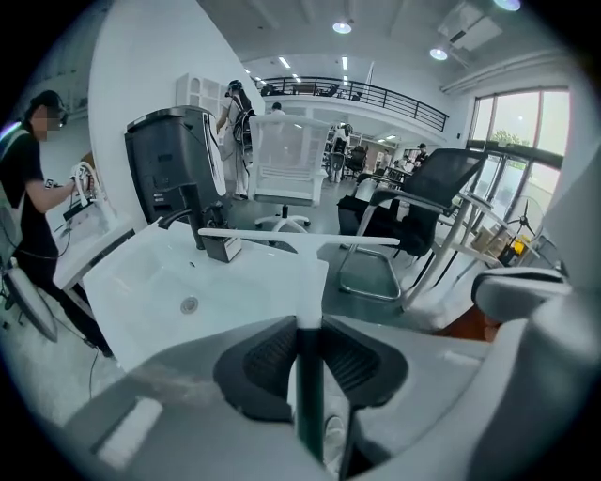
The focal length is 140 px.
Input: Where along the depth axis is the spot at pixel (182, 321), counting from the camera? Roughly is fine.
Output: Maybe 0.20 m.
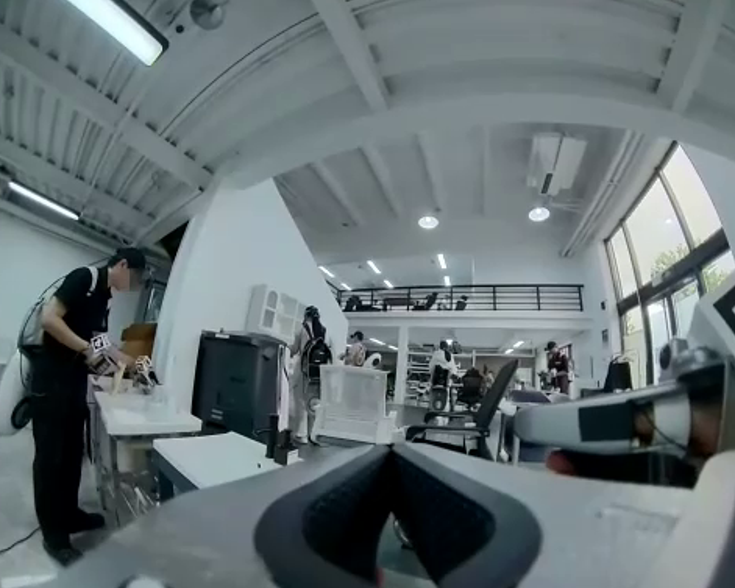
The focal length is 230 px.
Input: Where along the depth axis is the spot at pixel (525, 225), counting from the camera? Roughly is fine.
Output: Maybe 5.54 m.
